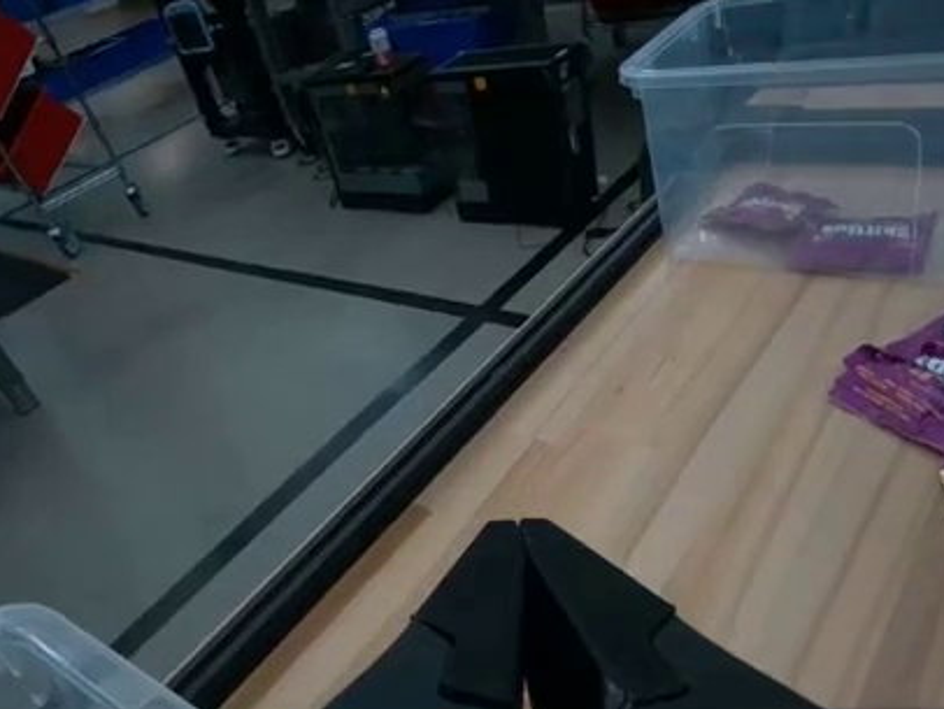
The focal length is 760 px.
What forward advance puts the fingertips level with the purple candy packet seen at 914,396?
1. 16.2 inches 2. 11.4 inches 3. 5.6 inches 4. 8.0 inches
2.
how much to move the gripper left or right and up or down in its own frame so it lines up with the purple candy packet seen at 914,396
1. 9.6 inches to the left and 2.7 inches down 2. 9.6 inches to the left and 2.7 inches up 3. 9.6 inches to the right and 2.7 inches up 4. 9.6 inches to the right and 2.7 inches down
4.
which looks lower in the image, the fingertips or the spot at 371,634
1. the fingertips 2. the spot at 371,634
2.
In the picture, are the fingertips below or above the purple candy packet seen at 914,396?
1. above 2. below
2.
